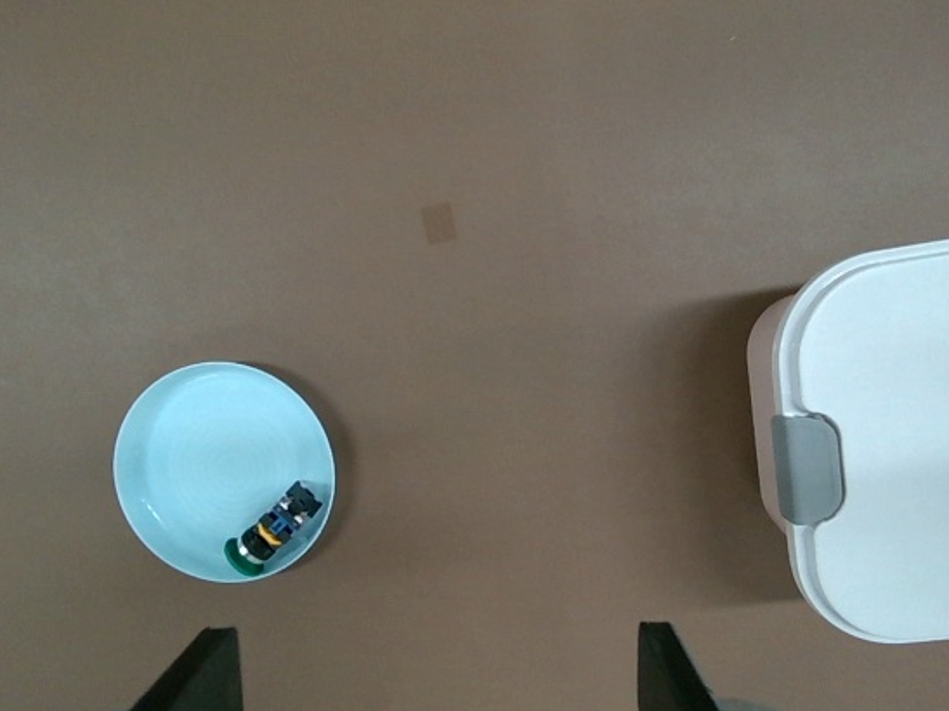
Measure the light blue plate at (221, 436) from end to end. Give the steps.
Real size ≈ 18.3 cm
Edges: (224, 363), (224, 581)
Size in pixels = 581 - 363 = 218 px
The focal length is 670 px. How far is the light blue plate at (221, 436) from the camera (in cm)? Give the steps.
Depth = focal length · real size / size in pixels = 670 · 18.3 / 218 = 56.2 cm
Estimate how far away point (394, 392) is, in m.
0.554
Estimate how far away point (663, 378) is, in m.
0.543
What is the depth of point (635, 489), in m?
0.553
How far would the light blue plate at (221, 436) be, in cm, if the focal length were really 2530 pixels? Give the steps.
Depth = focal length · real size / size in pixels = 2530 · 18.3 / 218 = 212.4 cm
